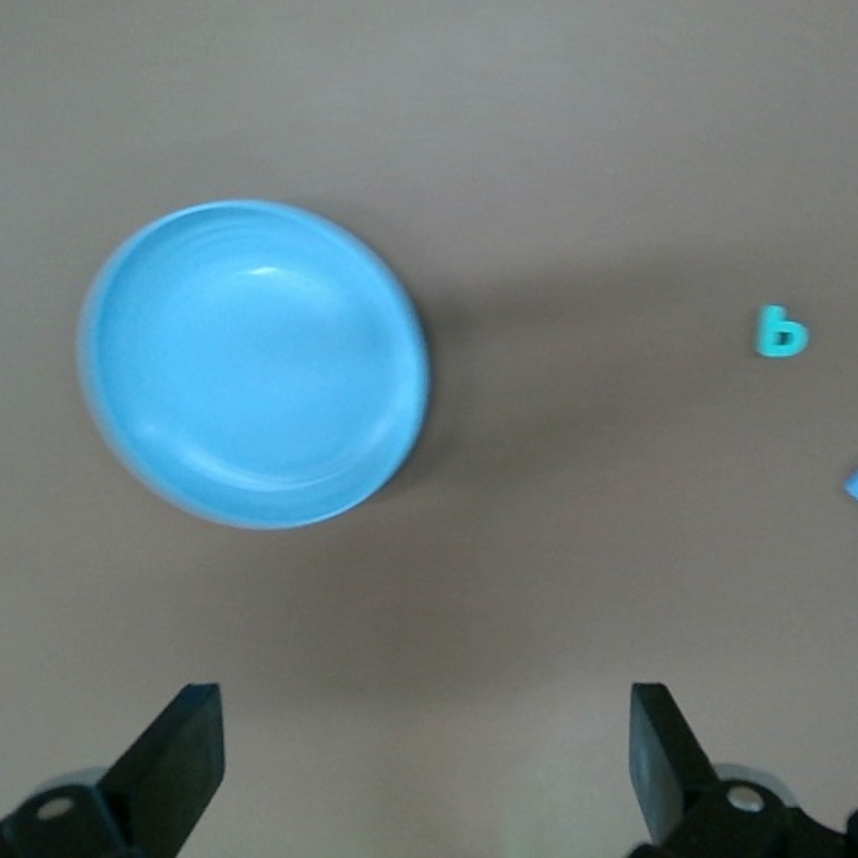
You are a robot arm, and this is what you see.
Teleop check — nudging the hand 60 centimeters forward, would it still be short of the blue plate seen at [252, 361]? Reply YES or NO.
NO
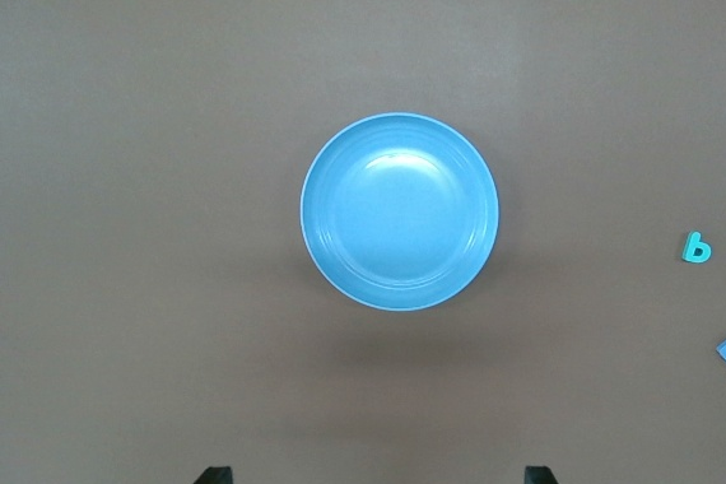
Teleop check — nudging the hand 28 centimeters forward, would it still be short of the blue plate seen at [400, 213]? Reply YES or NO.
YES
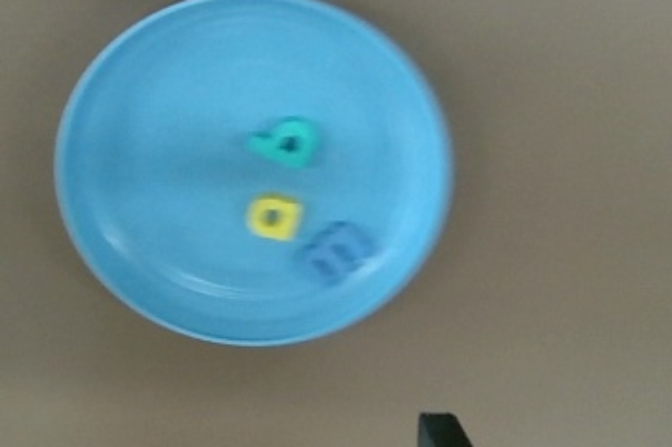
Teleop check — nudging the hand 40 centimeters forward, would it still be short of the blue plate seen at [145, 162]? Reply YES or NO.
NO
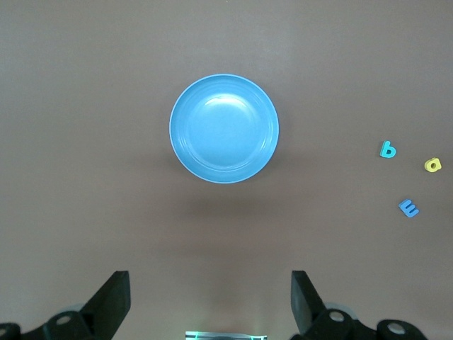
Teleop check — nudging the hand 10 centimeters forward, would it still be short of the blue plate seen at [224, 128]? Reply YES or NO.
YES
